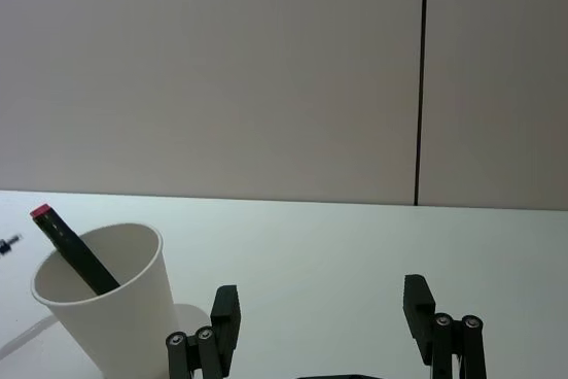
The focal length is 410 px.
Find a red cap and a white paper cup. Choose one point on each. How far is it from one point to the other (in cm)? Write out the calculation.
Red cap: pixel (41, 210), depth ≈ 29.7 cm
White paper cup: pixel (106, 313), depth ≈ 27.2 cm
Offset across the image ≈ 9.1 cm
Depth offset = 29.7 - 27.2 = 2.5 cm
Distance = √(offset across the image² + depth offset²) = √(9.1² + 2.5²) = 9.4 cm
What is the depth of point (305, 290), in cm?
40.9
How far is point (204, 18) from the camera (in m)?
0.432
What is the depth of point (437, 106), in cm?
43.9
